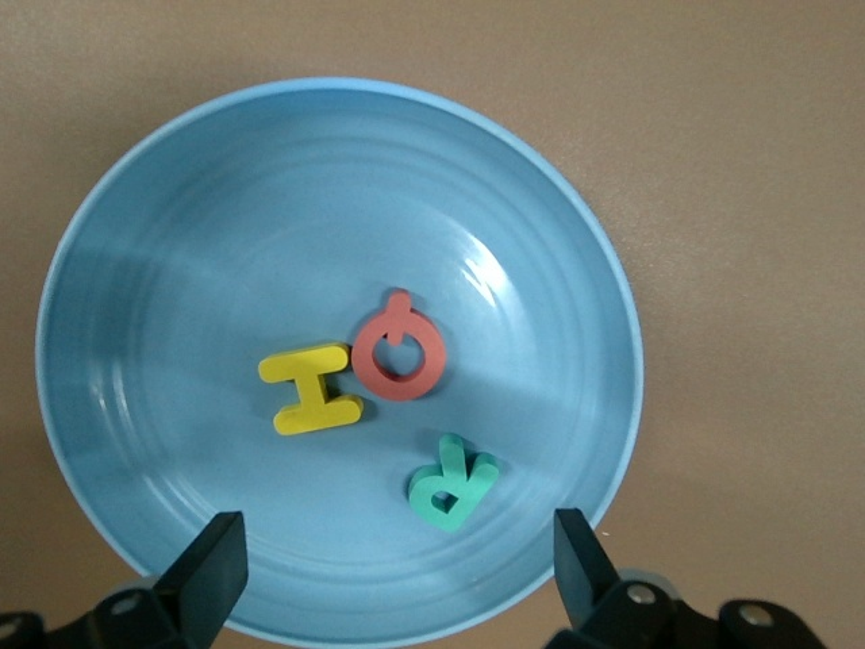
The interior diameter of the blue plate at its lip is 18.9 cm.
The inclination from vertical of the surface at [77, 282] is 43°.
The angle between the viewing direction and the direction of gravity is 13°.
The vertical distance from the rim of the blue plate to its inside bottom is 2.3 cm.
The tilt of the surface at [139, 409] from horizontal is 23°.
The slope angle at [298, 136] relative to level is 38°.
